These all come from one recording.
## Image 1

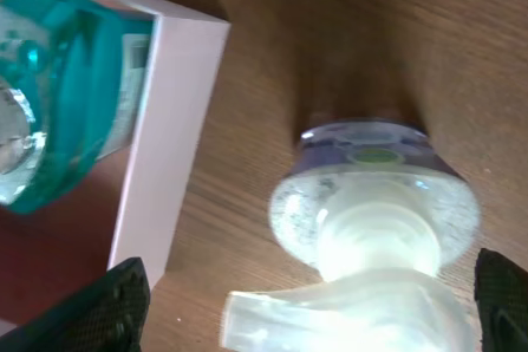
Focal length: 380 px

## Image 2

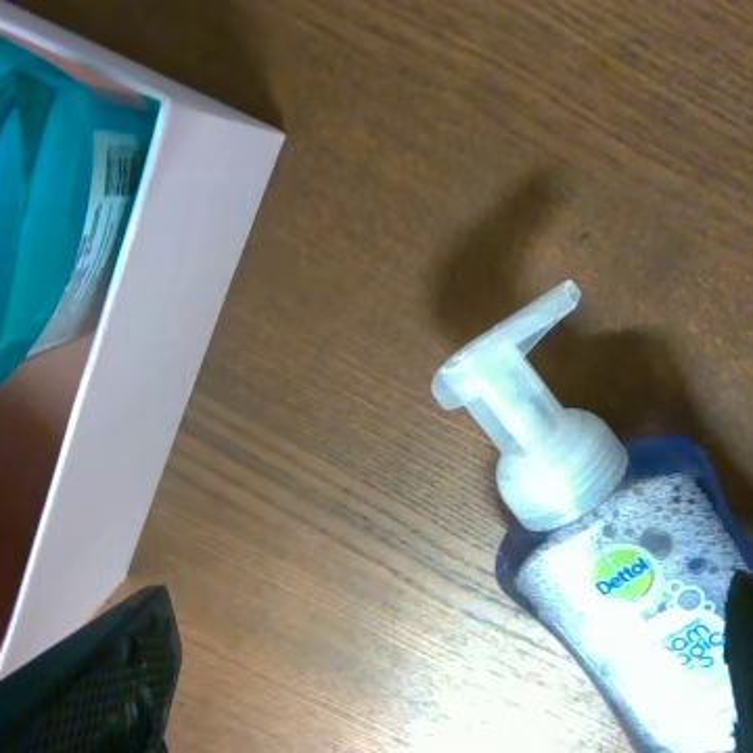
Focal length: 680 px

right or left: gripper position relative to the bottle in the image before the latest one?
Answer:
right
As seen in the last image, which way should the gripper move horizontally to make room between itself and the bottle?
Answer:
left
